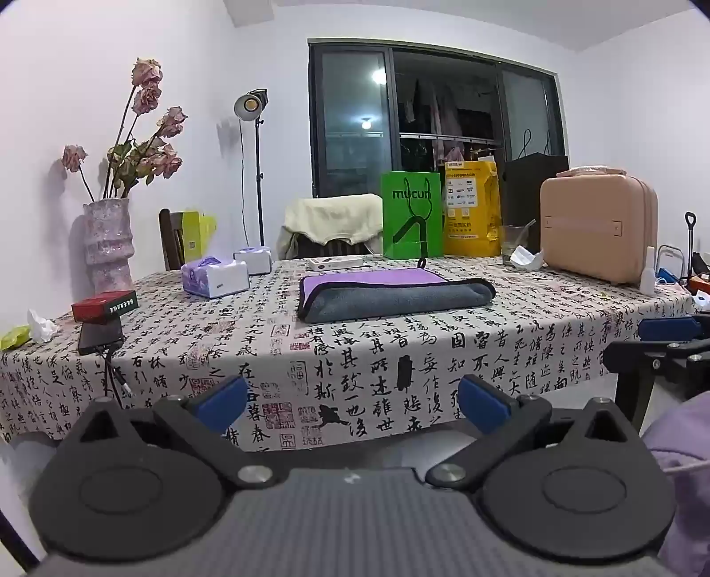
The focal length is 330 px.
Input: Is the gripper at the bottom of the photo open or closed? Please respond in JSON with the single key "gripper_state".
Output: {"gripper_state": "open"}
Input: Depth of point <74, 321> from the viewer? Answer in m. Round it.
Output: 0.47m, roughly.
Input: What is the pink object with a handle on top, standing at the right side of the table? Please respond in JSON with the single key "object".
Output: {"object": "small hard-shell carrying case"}
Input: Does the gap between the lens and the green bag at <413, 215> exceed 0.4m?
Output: Yep.
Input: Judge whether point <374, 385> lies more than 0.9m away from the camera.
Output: Nope.
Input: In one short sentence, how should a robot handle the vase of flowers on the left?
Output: Grasp the body of the vase gently and keep it upright so that the flowers are not damaged.
